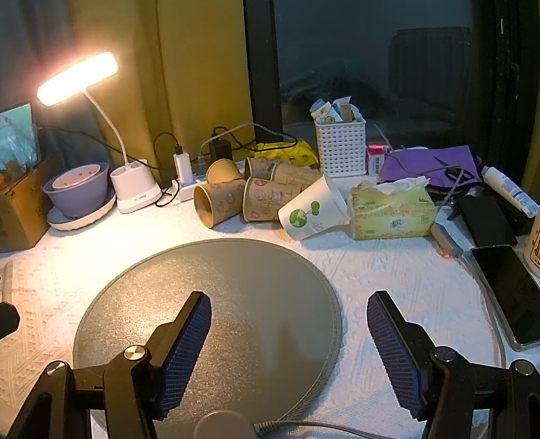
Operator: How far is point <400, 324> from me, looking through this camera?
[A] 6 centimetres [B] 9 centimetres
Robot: [B] 9 centimetres
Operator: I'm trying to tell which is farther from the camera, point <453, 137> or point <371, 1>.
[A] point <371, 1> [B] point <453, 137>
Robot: [B] point <453, 137>
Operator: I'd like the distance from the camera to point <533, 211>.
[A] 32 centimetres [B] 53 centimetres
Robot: [A] 32 centimetres
